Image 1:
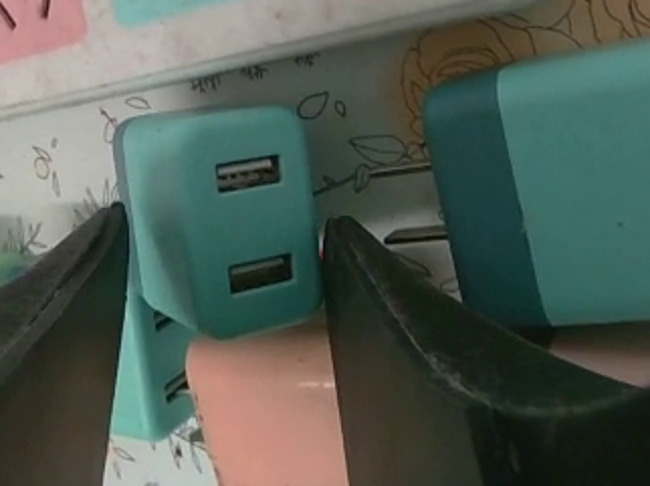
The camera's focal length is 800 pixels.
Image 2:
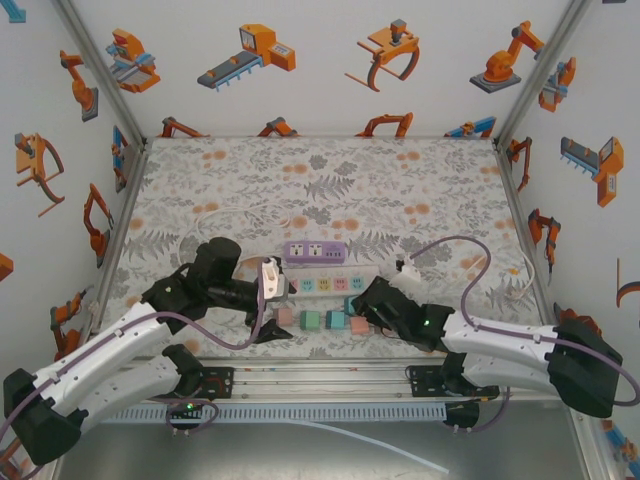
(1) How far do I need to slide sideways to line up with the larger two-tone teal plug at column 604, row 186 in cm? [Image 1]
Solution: right 5.5 centimeters
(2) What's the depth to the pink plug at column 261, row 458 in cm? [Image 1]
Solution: 16.1 centimeters
